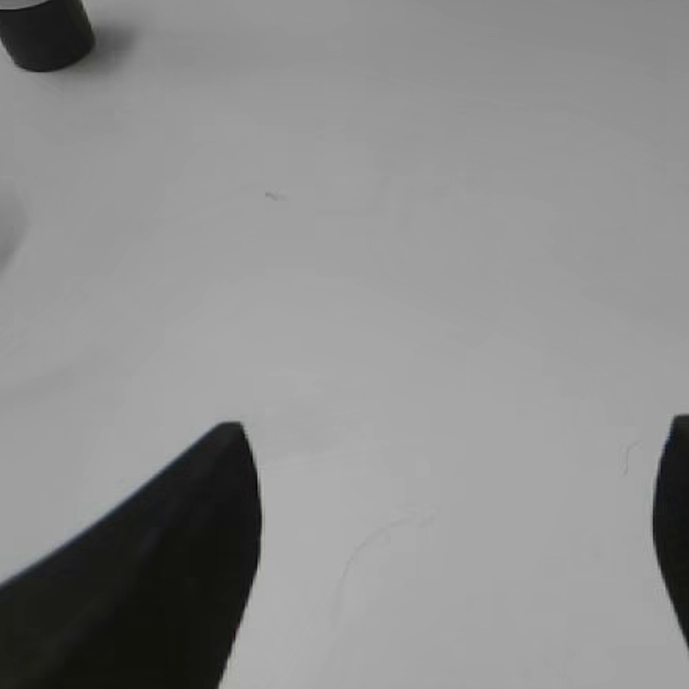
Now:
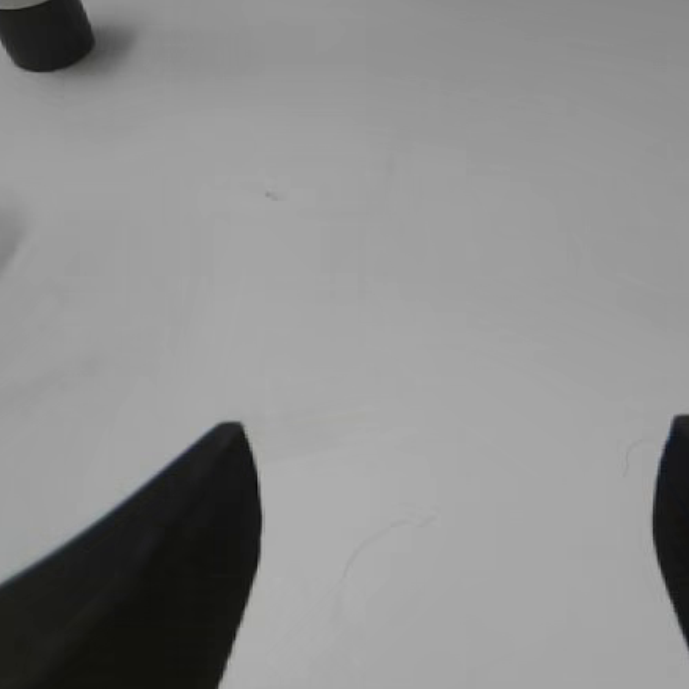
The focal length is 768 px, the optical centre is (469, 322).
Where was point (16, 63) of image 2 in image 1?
[16, 63]
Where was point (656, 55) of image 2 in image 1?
[656, 56]
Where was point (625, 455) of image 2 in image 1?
[623, 456]
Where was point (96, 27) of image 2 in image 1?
[96, 27]
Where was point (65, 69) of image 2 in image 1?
[65, 69]
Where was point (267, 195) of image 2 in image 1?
[266, 195]
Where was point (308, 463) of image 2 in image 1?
[306, 463]
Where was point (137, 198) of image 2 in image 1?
[136, 198]
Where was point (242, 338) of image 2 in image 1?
[241, 338]
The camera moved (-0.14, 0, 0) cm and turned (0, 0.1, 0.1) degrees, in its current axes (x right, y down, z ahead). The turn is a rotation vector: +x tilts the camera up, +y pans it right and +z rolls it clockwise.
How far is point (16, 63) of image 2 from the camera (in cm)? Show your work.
Same point in image 1: (16, 63)
Lens distortion: small
Corrected for the turn = (16, 63) rotated by (0, -0.1, -0.1) degrees = (14, 64)
Parallax in x = 14 − 16 = -2 px, too small to triangulate
Depth ≈ 54.1 cm
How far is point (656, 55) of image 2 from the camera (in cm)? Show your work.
Same point in image 1: (656, 56)
Lens distortion: small
Corrected for the turn = (656, 56) rotated by (0, -0.1, -0.1) degrees = (654, 56)
Parallax in x = 654 − 656 = -2 px, too small to triangulate
Depth ≈ 54.6 cm
